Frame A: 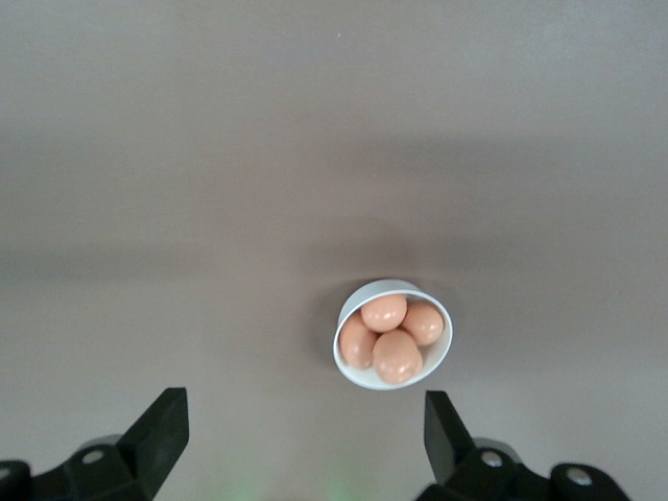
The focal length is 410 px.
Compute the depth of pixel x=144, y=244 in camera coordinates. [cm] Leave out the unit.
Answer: 37
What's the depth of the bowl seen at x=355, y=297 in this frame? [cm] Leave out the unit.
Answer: 40
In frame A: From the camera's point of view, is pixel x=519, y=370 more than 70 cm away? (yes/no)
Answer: no
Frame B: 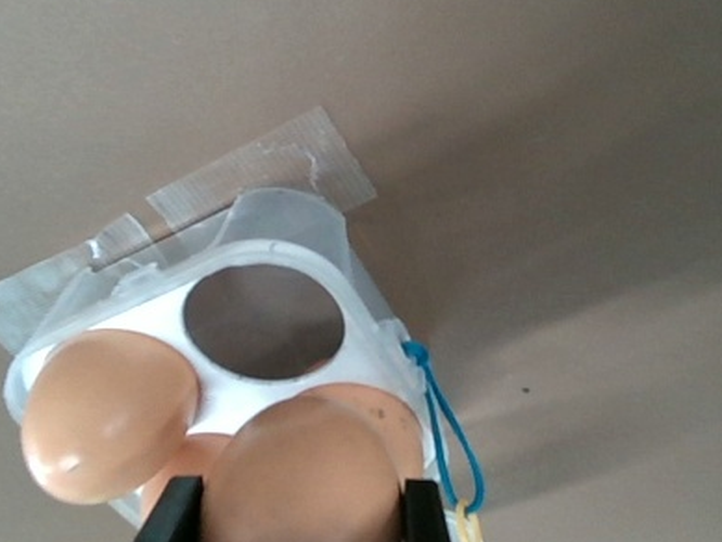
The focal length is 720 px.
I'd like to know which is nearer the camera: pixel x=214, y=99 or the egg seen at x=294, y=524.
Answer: egg seen at x=294, y=524
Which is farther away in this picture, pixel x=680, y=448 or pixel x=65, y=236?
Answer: pixel x=680, y=448
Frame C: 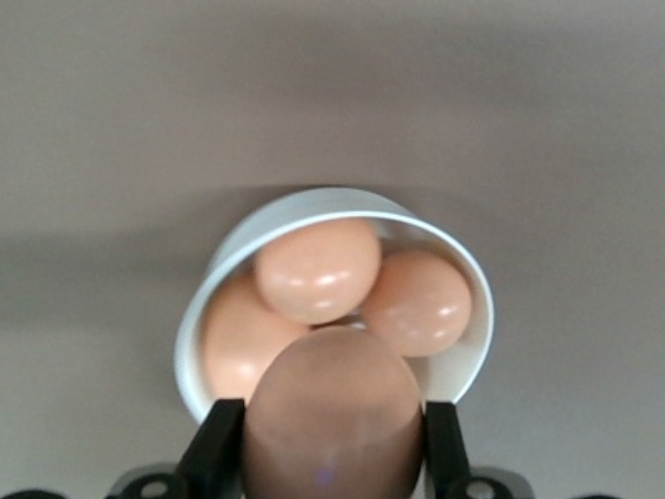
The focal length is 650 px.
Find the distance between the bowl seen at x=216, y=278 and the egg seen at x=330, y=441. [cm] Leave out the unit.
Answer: 10
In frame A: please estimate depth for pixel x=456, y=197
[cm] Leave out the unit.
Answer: 39
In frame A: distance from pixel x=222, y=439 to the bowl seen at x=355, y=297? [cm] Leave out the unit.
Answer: 25
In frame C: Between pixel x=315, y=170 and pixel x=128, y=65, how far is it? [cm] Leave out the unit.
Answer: 8
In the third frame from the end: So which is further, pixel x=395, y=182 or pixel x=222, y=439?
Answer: pixel x=222, y=439
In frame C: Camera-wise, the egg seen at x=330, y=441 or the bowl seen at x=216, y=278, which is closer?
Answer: egg
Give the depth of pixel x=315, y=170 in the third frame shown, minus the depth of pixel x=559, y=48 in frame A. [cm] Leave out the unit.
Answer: -9
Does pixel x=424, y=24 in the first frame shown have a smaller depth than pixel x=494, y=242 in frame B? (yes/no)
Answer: no
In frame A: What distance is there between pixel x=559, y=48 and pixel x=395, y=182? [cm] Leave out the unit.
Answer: 18
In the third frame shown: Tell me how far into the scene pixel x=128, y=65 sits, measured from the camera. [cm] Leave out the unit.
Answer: 22
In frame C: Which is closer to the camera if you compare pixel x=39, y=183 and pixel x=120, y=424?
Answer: pixel x=39, y=183
